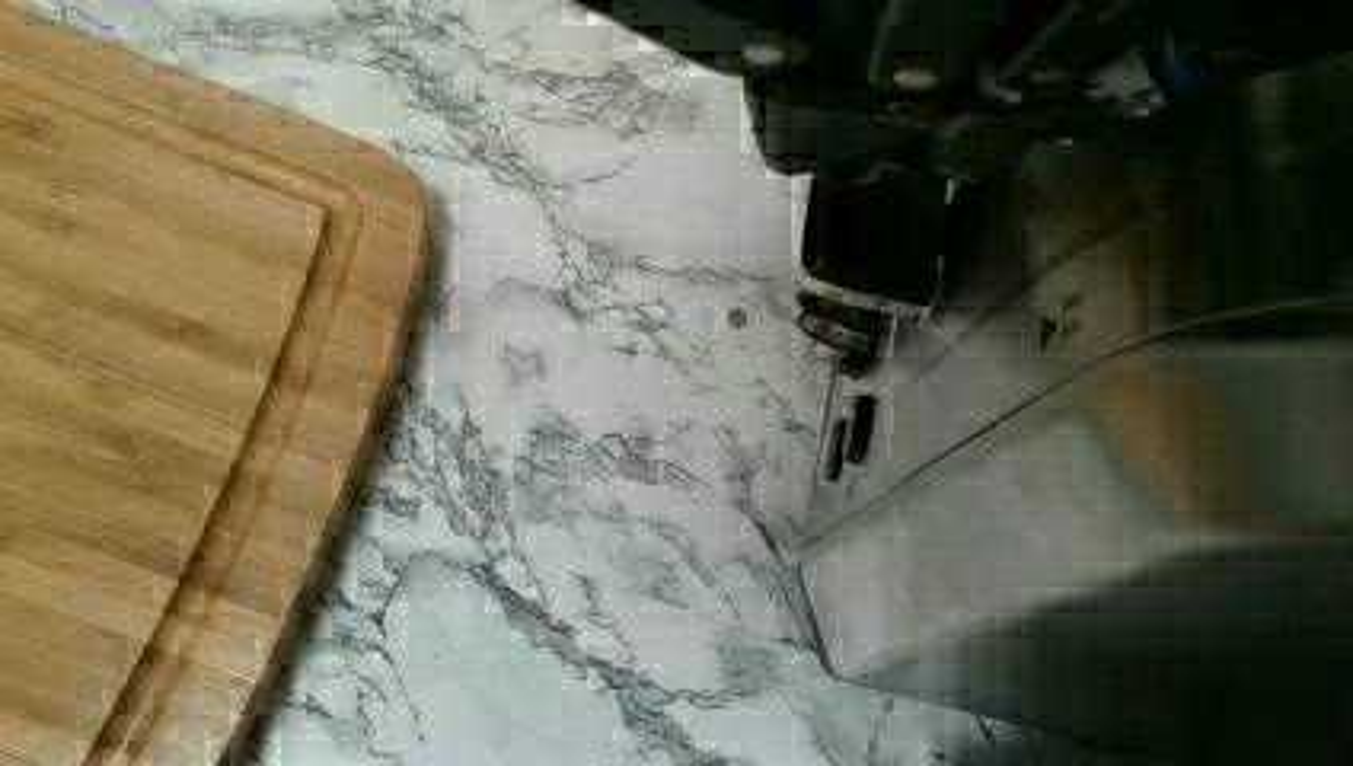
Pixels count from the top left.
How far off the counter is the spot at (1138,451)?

151mm

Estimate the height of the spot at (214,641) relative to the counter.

18mm

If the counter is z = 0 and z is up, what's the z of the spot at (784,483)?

0mm

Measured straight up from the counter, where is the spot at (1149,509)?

149mm

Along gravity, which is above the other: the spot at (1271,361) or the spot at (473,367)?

the spot at (1271,361)

